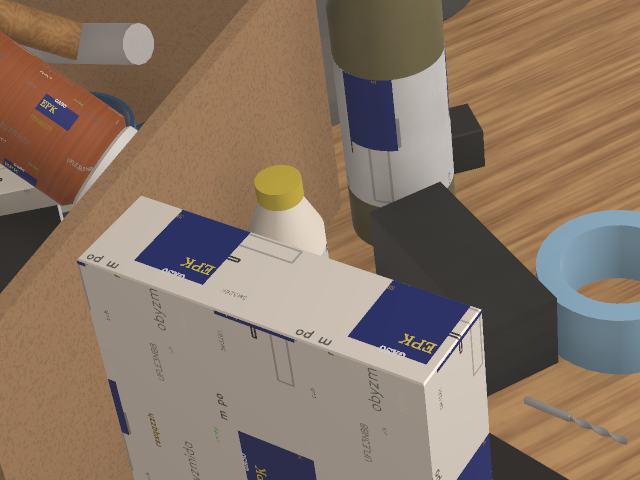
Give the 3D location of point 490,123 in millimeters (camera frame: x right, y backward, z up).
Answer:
(131, -1348, 89)

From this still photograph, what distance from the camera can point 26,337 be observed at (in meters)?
0.937

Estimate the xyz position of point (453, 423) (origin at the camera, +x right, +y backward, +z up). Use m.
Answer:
(0.061, -0.810, -0.084)

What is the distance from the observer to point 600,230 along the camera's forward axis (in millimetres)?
1175

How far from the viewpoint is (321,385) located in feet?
2.657

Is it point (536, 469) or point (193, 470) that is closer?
point (193, 470)

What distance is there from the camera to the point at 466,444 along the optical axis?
0.832 metres

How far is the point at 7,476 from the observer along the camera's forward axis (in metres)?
0.950

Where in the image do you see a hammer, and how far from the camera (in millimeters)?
[75, 37], 1147 millimeters

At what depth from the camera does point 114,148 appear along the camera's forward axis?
1056 millimetres

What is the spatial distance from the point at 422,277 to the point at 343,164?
20.2 centimetres

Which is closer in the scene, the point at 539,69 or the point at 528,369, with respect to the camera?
the point at 528,369

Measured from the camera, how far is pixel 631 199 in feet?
4.147

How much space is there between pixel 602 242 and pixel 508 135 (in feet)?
0.585

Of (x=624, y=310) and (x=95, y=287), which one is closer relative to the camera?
(x=95, y=287)

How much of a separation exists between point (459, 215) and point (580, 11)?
33.8 centimetres

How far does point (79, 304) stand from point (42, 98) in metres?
0.143

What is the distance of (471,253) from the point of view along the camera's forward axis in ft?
3.780
